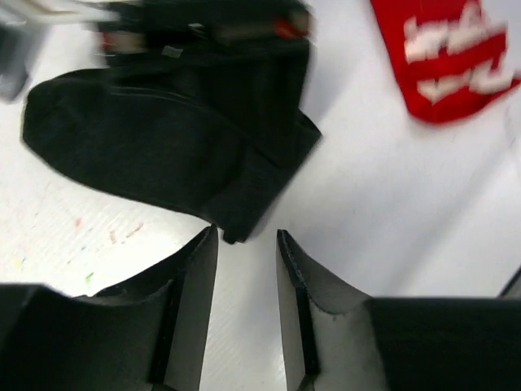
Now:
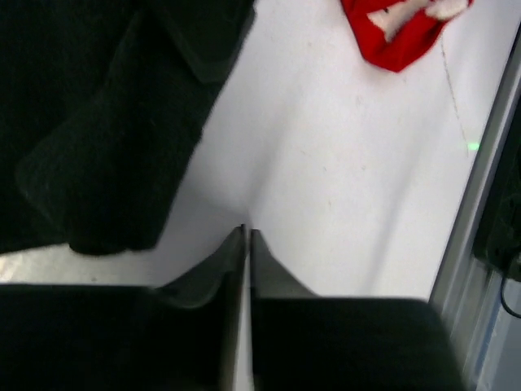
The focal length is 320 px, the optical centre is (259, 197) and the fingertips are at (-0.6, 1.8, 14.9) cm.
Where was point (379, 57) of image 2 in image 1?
[423, 113]
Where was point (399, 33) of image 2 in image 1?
[442, 100]
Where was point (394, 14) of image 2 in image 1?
[444, 86]
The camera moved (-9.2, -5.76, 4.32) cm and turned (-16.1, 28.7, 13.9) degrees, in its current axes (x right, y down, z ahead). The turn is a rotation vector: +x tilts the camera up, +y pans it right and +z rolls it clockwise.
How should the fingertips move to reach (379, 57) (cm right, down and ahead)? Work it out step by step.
In image 1: (423, 113)
Lens distortion: small
Without the rotation = (423, 113) rotated by (16.1, -28.7, -13.9) degrees = (224, 1)
Shift in x = 224 - 379 = -155 px
Pixels from centre = 224 - 259 = -35 px
Depth = (focal length * move right - pixels from centre * move ahead) / shift = (320 * (-9.2) - (-35) * 4.32) / (-155) = (-2944 - (-151.2)) / (-155) = -2792.8 / (-155) = 18.0 cm
Right of the camera: about 6.9 cm
Down from the camera: about -8.0 cm
Offset = (right, down, depth) - fingertips = (6.9, -8.0, 18.0) - (-0.6, 1.8, 14.9) = (7.5, -9.8, 3.1) cm
Between the fingers? no
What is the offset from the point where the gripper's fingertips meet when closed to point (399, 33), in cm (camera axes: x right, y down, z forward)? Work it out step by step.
In image 1: (442, 100)
Lens distortion: small
Without the rotation = (442, 100) rotated by (16.1, -28.7, -13.9) degrees = (238, -15)
Shift in x = 238 - 399 = -161 px
Pixels from centre = 238 - 259 = -21 px
Depth = (focal length * move right - pixels from centre * move ahead) / shift = (320 * (-9.2) - (-21) * 4.32) / (-161) = (-2944 - (-90.72)) / (-161) = -2853.28 / (-161) = 17.7 cm
Right of the camera: about 7.9 cm
Down from the camera: about -9.2 cm
Offset = (right, down, depth) - fingertips = (7.9, -9.2, 17.7) - (-0.6, 1.8, 14.9) = (8.5, -11.0, 2.8) cm
Between the fingers? no
